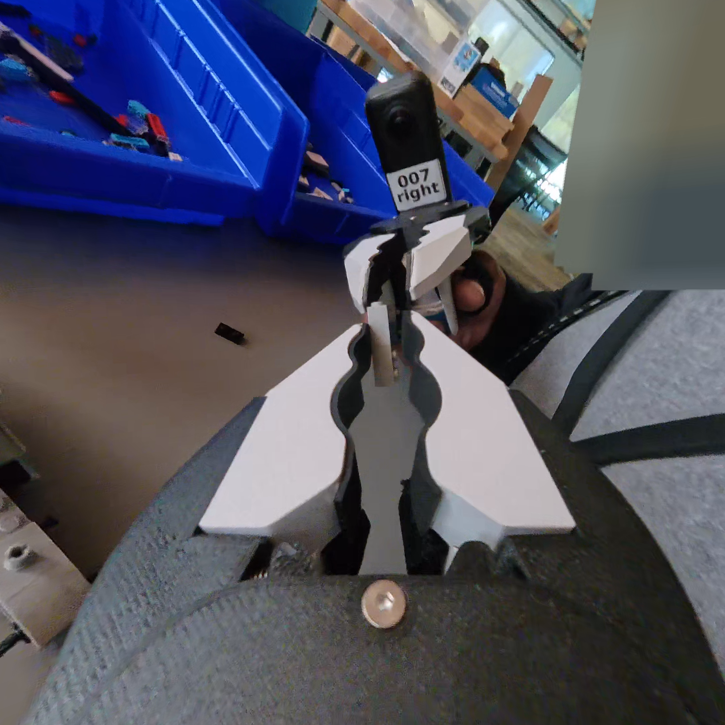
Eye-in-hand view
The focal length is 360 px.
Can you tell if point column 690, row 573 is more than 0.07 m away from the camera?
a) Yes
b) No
a) Yes
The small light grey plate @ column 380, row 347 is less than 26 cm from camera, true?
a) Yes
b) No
a) Yes
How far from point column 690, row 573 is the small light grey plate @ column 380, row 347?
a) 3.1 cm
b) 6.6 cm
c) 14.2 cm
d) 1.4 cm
c) 14.2 cm
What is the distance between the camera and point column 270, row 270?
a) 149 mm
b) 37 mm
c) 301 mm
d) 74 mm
c) 301 mm
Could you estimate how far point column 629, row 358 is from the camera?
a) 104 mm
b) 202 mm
b) 202 mm
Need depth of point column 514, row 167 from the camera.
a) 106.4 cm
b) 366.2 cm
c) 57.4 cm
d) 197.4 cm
d) 197.4 cm
